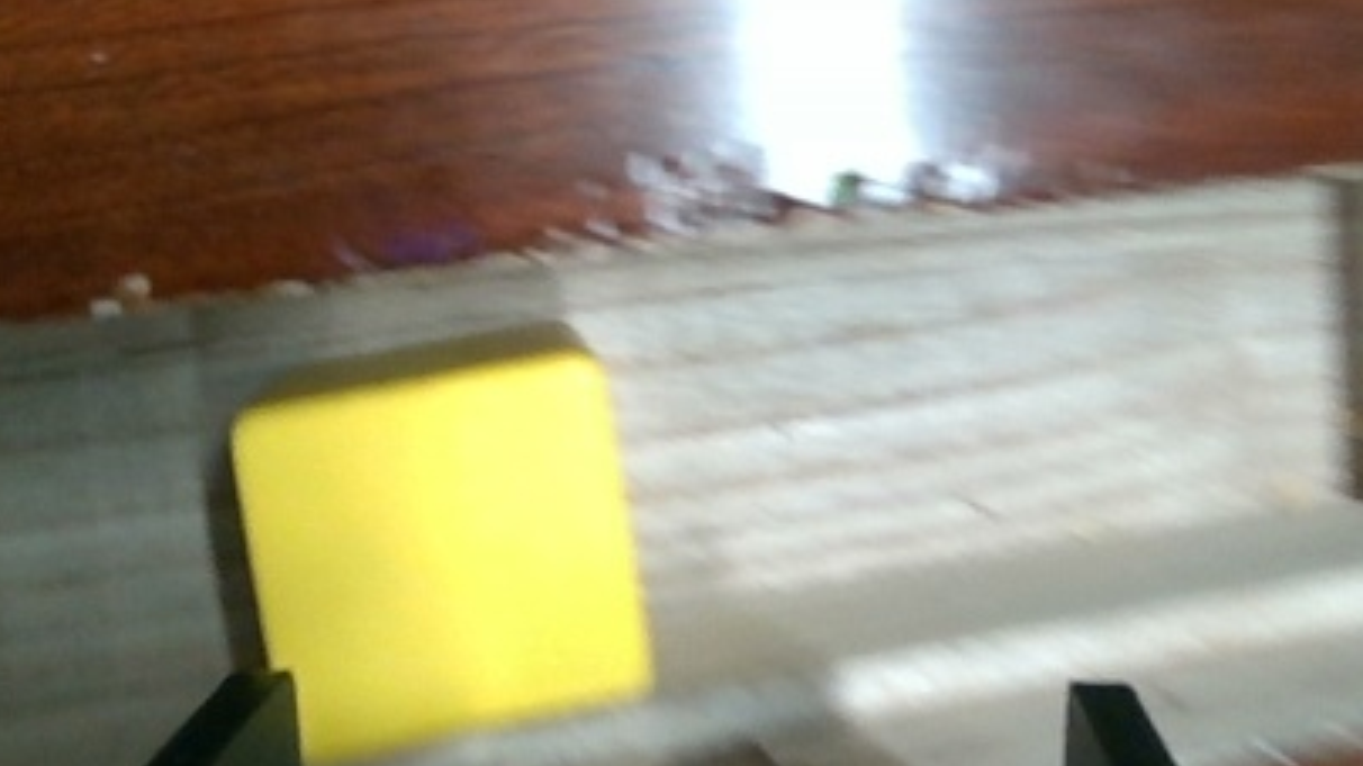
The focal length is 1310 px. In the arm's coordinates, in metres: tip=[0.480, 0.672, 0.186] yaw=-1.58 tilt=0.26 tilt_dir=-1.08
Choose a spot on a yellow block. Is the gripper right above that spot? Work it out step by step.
Yellow block: pixel (430, 494)
Going straight down, the gripper lands at: (650, 627)
Offset right in the image ≈ -0.033 m
Offset up in the image ≈ 0.022 m
Image right, in the arm's axes = (cos(yaw), sin(yaw)) = (cos(-1.58), sin(-1.58)) = (-0.009, -1.000)
Image up, in the arm's axes = (-sin(yaw), cos(yaw)) = (1.000, -0.009)
Move = offset right · image right + offset up · image up = -0.033 · (-0.009, -1.000) + 0.022 · (1.000, -0.009) = (0.022, 0.033) m
Target = tip + move = (0.480, 0.672) + (0.022, 0.033) = (0.502, 0.705) m
Distance to move = √(0.022² + 0.033²) = 0.040 m
Lined up (within 0.02 m)? 0.040 ≥ 0.02, so no
